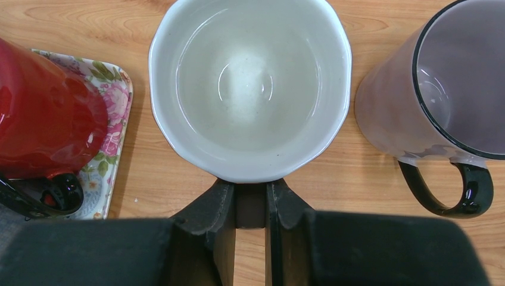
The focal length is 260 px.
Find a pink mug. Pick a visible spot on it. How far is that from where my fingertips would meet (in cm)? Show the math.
Where the fingertips would meet: pixel (239, 172), depth ≈ 14.9 cm
Pink mug: pixel (390, 98), depth ≈ 15.4 cm
Forward = object depth − fingertip depth = 15.4 − 14.9 = 0.5 cm
Right of the fingertips ≈ 9.1 cm
Down from the fingertips ≈ -4.4 cm
Total distance = √(forward² + right² + down²) = √(0.5² + 9.1² + (-4.4)²) = 10.1 cm
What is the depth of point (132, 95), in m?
0.201
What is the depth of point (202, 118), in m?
0.117
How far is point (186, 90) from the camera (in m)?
0.113
